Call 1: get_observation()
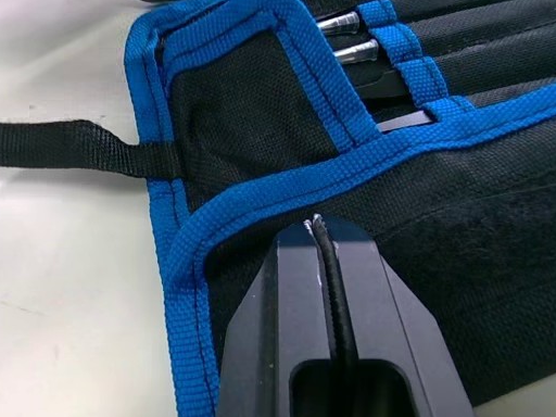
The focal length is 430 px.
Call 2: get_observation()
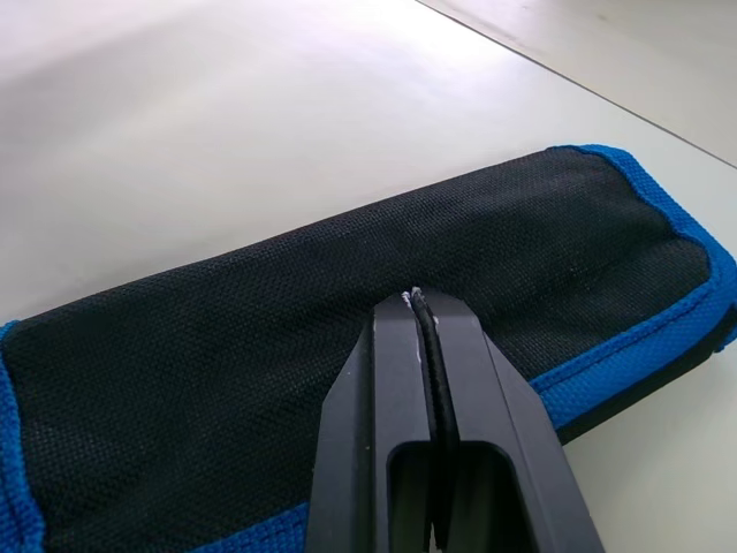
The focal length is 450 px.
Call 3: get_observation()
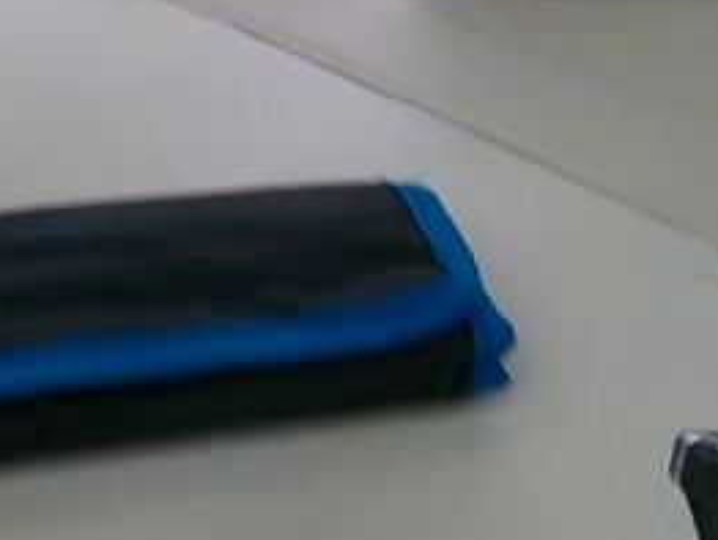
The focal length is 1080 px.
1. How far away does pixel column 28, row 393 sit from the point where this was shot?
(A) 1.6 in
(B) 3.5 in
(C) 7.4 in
(C) 7.4 in
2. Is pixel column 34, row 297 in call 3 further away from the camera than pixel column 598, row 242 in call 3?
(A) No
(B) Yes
(A) No
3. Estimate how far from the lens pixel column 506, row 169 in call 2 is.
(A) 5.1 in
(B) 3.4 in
(A) 5.1 in
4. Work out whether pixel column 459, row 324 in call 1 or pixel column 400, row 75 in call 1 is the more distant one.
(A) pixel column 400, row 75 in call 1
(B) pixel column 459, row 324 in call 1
(A) pixel column 400, row 75 in call 1
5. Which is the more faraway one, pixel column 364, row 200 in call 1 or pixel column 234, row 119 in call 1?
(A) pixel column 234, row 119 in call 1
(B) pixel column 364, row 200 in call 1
(A) pixel column 234, row 119 in call 1
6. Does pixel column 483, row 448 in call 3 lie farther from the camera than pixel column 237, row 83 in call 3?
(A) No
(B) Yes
(A) No
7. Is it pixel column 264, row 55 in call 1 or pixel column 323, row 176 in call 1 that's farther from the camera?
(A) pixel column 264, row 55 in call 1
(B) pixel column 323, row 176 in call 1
(A) pixel column 264, row 55 in call 1
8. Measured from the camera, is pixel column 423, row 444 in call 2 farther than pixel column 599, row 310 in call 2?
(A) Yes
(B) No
(B) No
